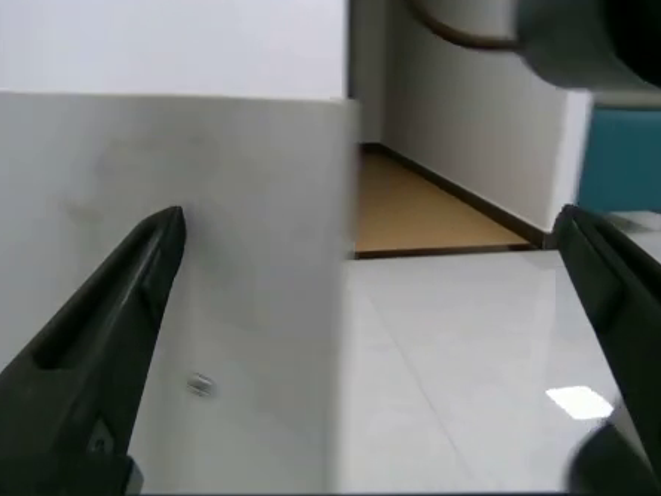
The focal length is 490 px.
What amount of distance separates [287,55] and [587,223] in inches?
59.35

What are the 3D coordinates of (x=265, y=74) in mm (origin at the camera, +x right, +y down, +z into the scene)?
(-199, -527, 1488)

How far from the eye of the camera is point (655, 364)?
82 millimetres

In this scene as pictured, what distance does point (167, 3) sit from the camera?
137.1 cm

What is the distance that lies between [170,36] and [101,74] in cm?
22.1

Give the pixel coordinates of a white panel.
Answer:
(104, 174)

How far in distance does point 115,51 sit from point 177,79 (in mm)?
177

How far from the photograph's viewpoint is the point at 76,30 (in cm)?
133.7

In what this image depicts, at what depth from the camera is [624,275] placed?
0.309ft

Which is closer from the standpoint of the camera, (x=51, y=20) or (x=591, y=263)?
(x=591, y=263)

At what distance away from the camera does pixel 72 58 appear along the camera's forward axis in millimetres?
1352

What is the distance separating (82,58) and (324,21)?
704 millimetres

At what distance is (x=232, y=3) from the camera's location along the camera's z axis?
1412mm

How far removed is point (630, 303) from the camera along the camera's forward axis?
0.297 feet

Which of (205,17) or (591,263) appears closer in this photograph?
(591,263)

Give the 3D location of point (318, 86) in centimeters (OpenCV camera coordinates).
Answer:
(-3.7, -50.9, 153.8)

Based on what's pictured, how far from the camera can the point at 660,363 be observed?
0.081 meters
